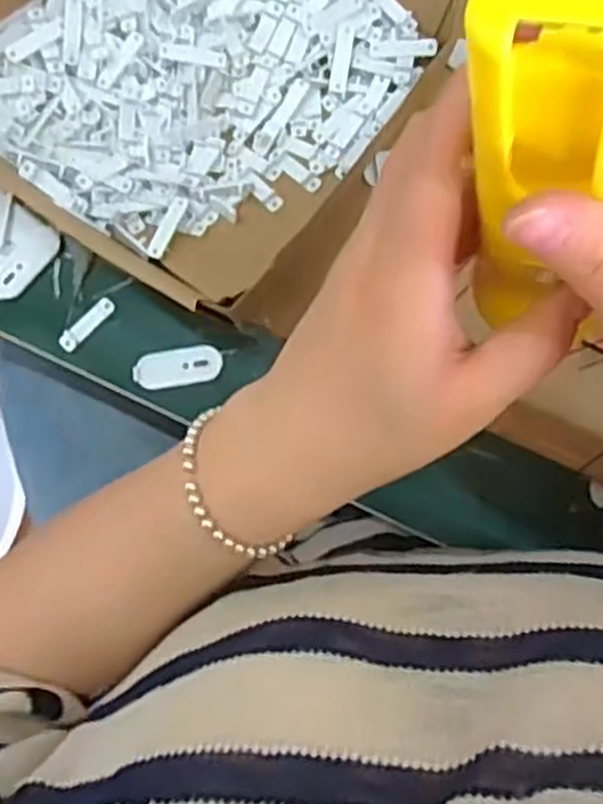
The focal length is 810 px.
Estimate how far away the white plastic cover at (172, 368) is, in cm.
46.6
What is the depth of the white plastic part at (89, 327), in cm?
47.1
